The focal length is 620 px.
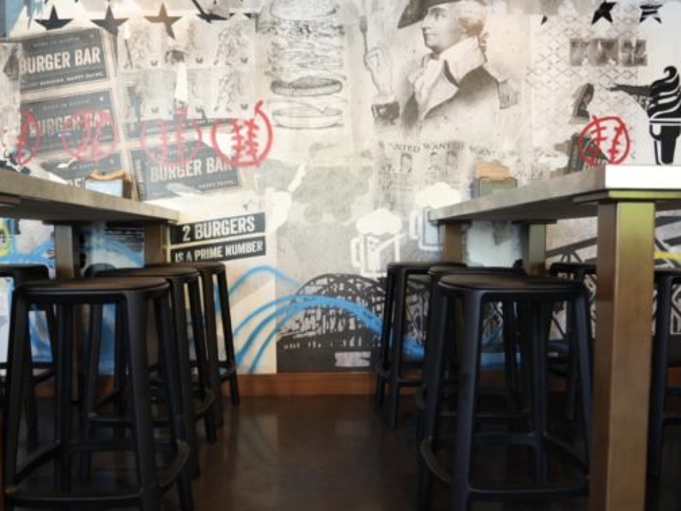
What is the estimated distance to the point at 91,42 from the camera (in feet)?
10.9

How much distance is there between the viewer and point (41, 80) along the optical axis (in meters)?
3.30

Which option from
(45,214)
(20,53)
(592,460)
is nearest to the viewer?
(592,460)

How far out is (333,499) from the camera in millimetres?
1973

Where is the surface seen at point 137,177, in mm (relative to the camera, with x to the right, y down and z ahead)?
(-1107, -419, 3352)

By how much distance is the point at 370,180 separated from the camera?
3.38 meters

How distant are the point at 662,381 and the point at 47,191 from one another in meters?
2.01

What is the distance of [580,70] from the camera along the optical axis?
346 centimetres

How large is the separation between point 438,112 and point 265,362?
5.41ft

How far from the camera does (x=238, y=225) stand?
11.0 ft

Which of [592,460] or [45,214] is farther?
[45,214]

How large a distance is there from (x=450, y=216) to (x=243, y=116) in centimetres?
126

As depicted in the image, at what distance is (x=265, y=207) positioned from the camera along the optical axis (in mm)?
3352

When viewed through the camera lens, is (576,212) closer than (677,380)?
Yes

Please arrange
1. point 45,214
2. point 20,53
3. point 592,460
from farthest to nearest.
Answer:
point 20,53, point 45,214, point 592,460

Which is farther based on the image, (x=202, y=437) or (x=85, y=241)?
(x=85, y=241)

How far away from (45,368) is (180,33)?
6.16 feet

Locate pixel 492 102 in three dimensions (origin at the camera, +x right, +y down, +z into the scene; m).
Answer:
(0.82, -0.83, 3.43)

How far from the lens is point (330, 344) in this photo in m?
3.37

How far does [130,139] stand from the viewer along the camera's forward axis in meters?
3.34

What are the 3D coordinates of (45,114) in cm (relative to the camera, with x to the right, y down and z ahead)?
(-159, -76, 331)

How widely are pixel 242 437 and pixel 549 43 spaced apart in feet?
8.53

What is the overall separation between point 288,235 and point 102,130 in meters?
1.15
